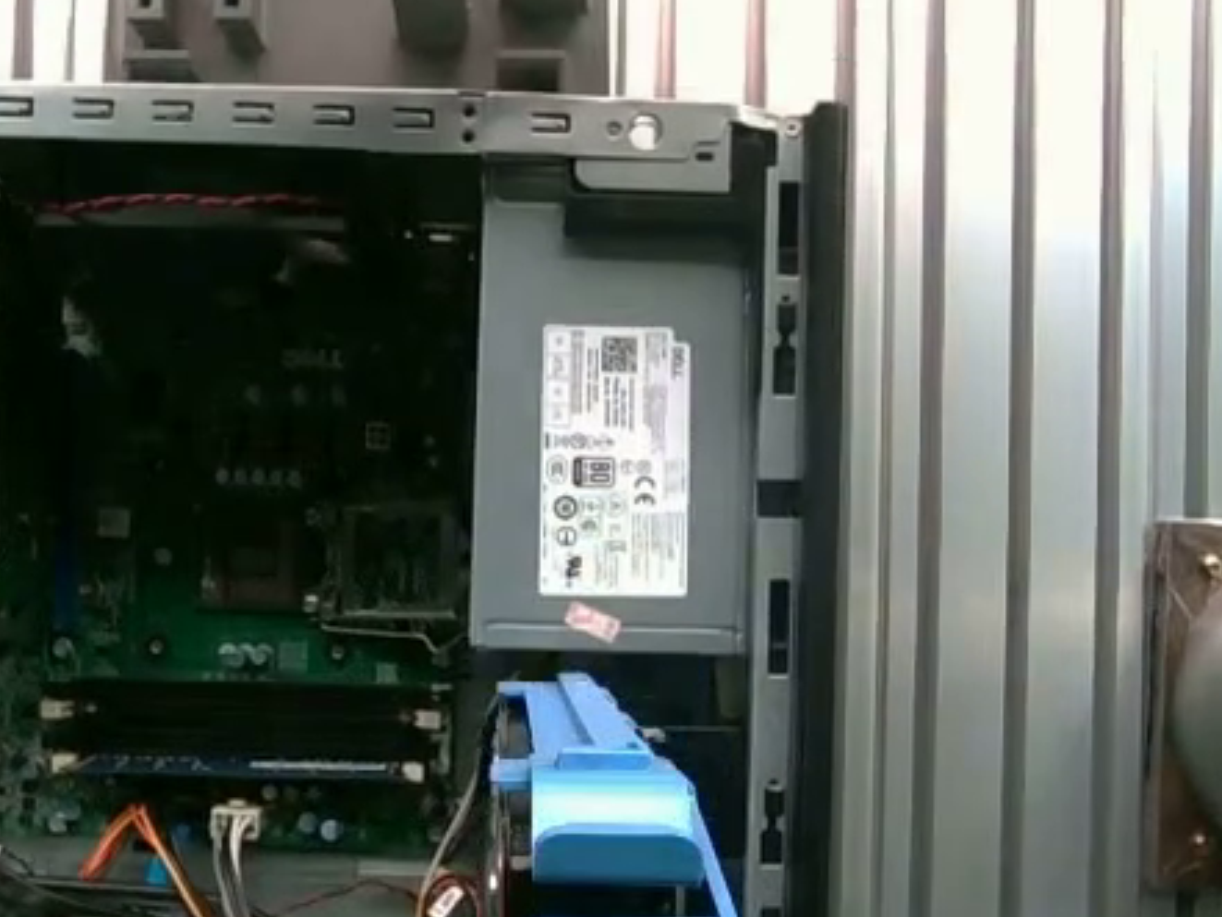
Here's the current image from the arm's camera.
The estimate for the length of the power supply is 11.9 cm.
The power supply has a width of 7.8 cm.
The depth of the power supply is 31.7 cm.
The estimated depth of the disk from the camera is 11.3 cm.
